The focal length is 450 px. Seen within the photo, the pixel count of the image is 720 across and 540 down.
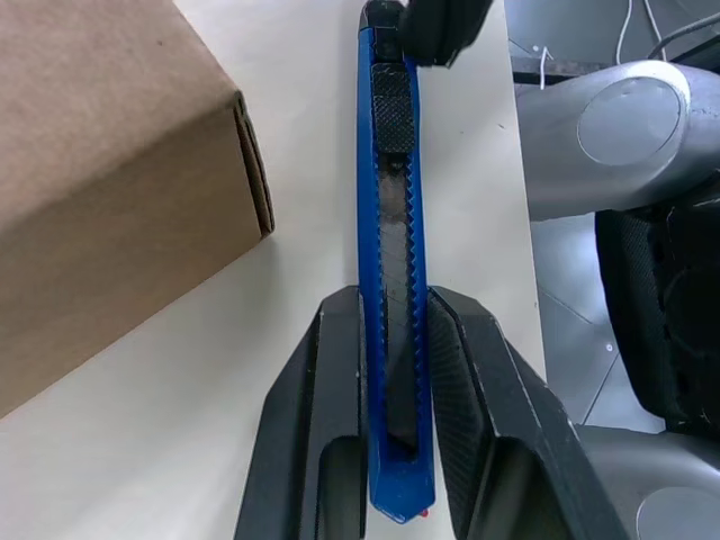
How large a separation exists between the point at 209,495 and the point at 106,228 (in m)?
0.07

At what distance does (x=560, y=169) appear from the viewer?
0.909ft

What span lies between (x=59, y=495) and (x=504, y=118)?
0.15 metres

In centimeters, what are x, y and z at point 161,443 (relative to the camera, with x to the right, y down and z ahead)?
(-4.3, 3.8, 9.7)

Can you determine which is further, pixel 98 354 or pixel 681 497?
pixel 681 497

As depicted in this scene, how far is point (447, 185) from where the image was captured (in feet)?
0.40

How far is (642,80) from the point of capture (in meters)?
0.24

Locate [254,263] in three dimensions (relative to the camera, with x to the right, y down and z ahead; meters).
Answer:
(-0.025, -0.002, 0.107)

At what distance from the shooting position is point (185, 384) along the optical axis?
0.326ft

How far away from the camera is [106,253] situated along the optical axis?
0.212ft

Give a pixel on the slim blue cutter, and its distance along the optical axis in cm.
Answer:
(393,282), 9.6 cm

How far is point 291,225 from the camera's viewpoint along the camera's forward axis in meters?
0.11

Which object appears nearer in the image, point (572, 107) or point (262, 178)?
point (262, 178)

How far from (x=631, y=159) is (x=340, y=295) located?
236 millimetres

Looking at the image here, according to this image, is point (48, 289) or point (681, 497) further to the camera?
point (681, 497)

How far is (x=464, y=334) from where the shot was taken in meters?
0.07

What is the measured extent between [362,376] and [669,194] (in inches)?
10.82

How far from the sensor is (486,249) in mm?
118
